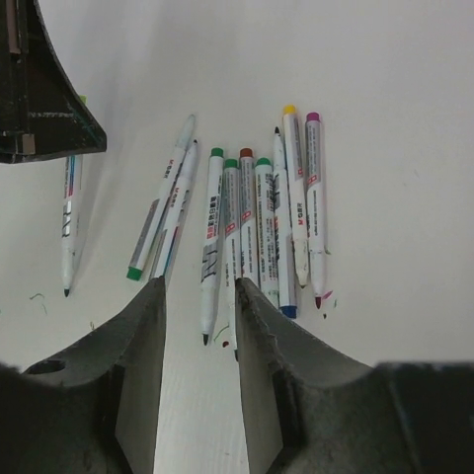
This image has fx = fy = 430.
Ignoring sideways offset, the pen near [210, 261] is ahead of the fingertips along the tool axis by 8.3cm.
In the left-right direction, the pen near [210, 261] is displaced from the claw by 0.6cm to the right.
